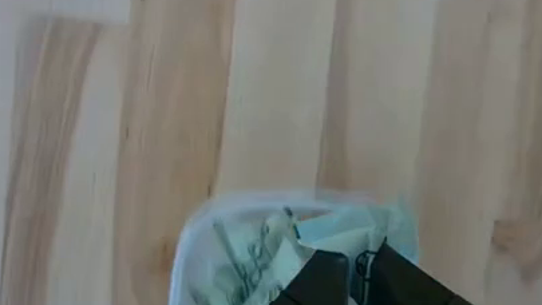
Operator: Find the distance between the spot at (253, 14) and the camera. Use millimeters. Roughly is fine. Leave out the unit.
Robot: 194
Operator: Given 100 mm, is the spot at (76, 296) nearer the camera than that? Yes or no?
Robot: no
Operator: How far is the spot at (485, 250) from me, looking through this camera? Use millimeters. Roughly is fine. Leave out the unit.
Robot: 199
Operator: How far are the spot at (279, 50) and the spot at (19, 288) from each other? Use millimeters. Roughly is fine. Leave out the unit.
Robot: 153
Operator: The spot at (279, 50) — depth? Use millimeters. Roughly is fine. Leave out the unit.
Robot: 195
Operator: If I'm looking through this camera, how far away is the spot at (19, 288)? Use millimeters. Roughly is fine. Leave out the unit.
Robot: 194
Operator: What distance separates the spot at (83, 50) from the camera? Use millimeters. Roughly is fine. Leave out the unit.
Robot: 193
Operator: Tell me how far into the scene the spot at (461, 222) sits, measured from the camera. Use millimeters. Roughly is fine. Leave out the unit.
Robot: 199
